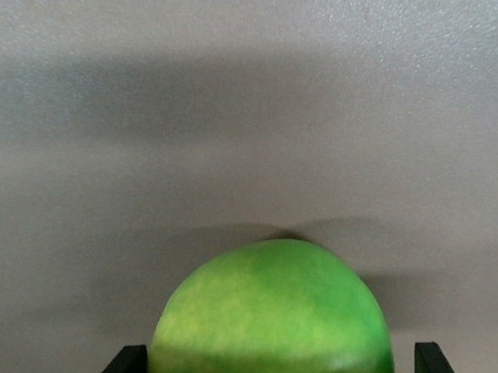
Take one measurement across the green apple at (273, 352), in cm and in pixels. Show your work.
Actual size ~ 7.3 cm
Edges: (149, 352), (391, 352)
Apparent size = 391 - 149 = 242 px
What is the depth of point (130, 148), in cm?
17.2
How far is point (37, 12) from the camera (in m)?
0.158
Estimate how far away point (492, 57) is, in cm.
16.1
